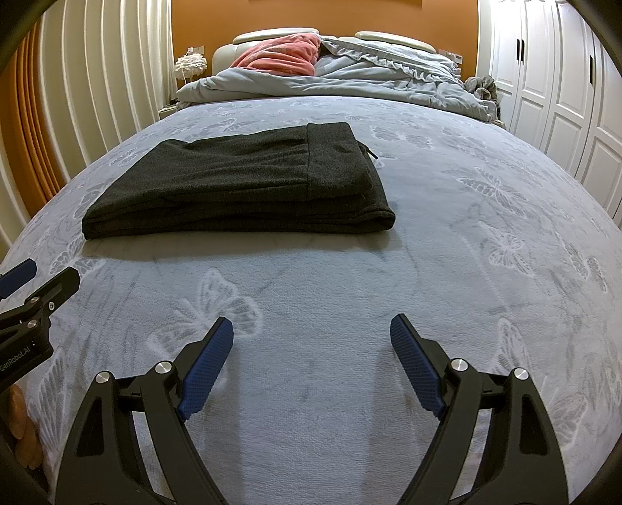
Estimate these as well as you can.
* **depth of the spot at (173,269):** 6 in
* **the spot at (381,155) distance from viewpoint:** 13 in
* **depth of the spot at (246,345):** 5 in
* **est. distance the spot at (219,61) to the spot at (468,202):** 73 in
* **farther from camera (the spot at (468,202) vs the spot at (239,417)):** the spot at (468,202)
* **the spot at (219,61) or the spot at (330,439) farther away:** the spot at (219,61)
